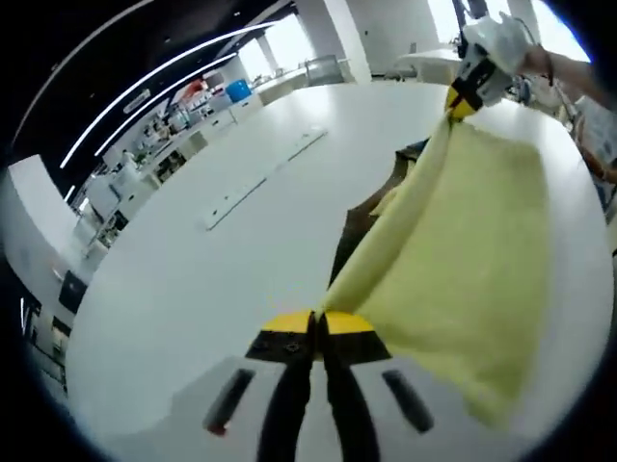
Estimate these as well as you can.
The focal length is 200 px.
In this photo, of the white counter at pixel (x=193, y=279) and the yellow garment at pixel (x=472, y=289), the more distant one is the white counter.
Of the spot at pixel (x=407, y=327) and the spot at pixel (x=413, y=265), the one nearer the lens is the spot at pixel (x=407, y=327).
The distance from the camera to the spot at pixel (x=321, y=142) is fourteen inches.
